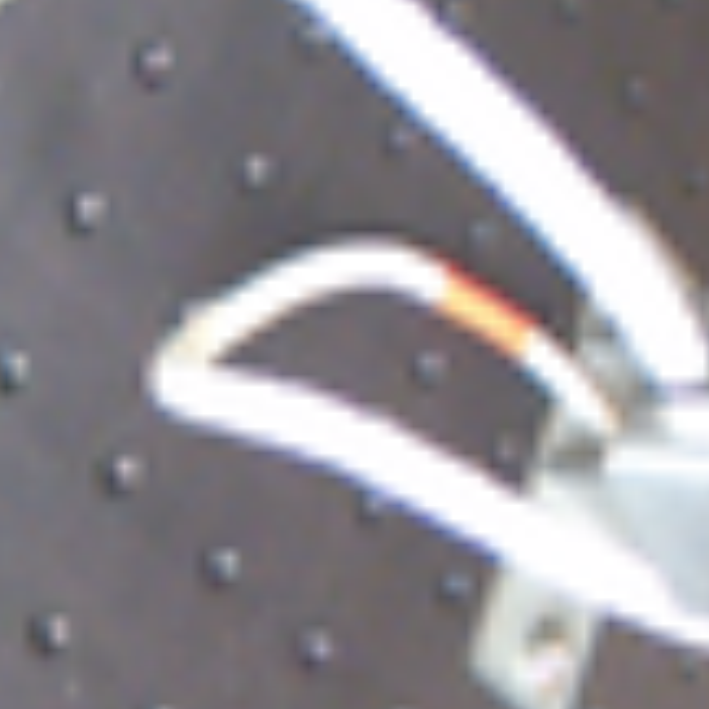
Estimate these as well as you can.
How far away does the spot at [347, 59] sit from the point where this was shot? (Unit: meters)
0.269 meters

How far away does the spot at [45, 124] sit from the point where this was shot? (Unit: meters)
0.233 meters

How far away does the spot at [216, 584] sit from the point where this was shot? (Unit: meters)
0.251 meters

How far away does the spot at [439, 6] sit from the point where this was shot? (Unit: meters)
0.284 meters

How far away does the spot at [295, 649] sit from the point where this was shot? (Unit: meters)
0.262 meters

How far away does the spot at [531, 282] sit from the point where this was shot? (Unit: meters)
0.298 meters

